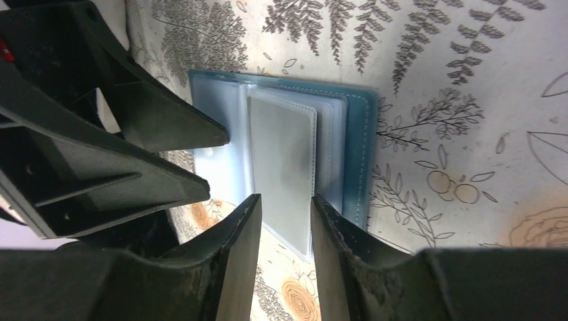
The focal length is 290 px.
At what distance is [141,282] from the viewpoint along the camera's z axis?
0.119 ft

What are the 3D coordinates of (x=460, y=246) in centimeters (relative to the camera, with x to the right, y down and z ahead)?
(7.1, 3.4, 11.7)

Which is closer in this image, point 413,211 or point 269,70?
point 413,211

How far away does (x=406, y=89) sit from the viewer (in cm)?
11.3

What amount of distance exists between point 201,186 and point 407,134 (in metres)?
0.103

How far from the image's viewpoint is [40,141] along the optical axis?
132 millimetres

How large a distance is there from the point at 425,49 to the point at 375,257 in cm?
7.8

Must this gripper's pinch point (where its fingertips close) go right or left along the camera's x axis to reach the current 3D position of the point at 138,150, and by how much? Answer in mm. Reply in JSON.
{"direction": "left", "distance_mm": 72}

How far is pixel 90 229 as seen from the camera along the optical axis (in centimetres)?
14.9

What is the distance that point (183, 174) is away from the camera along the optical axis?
14.8cm

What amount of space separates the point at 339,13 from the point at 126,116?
156mm

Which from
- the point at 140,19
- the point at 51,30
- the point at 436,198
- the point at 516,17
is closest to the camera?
the point at 516,17

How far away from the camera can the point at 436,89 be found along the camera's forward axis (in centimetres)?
10.5

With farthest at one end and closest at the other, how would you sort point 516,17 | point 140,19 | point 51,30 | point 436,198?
point 140,19 > point 51,30 > point 436,198 > point 516,17

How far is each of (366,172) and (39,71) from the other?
17.7 cm

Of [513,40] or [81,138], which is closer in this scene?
[513,40]

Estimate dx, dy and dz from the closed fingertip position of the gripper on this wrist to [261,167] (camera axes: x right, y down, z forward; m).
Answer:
(-0.016, -0.016, 0.042)

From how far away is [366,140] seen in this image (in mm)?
132

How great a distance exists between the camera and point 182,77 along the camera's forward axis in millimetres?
241

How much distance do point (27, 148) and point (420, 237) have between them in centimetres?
18.3

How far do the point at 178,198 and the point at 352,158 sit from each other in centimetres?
9.3

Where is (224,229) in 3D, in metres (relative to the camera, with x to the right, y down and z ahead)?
(-0.020, 0.022, 0.095)

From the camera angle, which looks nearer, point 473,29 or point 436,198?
point 473,29

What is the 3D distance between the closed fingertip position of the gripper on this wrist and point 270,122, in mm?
48

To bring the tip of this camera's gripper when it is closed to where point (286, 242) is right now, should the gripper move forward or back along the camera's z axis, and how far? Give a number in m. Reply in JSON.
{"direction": "forward", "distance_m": 0.052}

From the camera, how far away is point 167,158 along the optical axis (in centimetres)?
32.5

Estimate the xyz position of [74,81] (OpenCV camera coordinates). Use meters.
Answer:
(-0.128, -0.050, 0.173)
